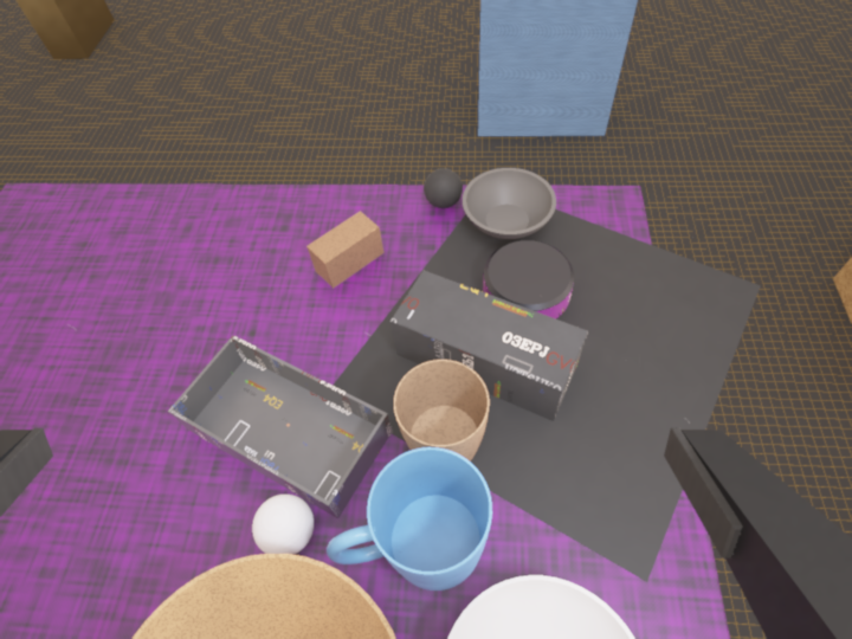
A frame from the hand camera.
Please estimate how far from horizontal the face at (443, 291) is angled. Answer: 0°
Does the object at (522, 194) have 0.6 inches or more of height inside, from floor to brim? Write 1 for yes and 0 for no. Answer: 1
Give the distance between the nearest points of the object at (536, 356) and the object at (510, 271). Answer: 0.5 inches
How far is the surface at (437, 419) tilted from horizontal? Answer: 0°
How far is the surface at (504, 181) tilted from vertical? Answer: 32°
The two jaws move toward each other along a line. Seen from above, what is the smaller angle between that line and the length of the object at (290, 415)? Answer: 30°
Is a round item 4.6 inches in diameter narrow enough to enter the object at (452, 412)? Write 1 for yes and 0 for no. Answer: 0
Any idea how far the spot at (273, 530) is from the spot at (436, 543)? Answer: 4.8 inches
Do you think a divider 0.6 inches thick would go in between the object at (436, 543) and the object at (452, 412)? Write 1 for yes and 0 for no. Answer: 0
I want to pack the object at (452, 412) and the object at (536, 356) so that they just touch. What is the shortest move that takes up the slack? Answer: 0.8 inches
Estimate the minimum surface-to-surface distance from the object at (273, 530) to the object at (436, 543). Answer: 1.2 inches
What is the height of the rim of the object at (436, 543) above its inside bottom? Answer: 3.5 inches
